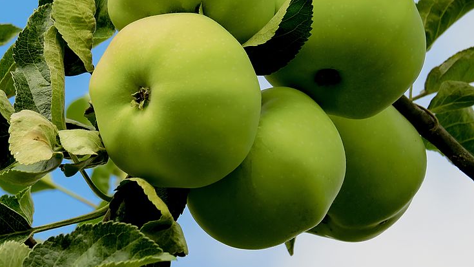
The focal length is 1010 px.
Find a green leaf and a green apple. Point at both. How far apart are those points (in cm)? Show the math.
Green leaf: at (79, 3), depth ≈ 46.8 cm
Green apple: at (175, 101), depth ≈ 41.5 cm
Offset across the image ≈ 6.6 cm
Depth offset = 46.8 - 41.5 = 5.3 cm
Distance = √(offset across the image² + depth offset²) = √(6.6² + 5.3²) = 8.5 cm
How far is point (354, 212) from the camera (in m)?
0.566
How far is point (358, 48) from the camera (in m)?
0.497
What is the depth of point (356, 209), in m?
0.564
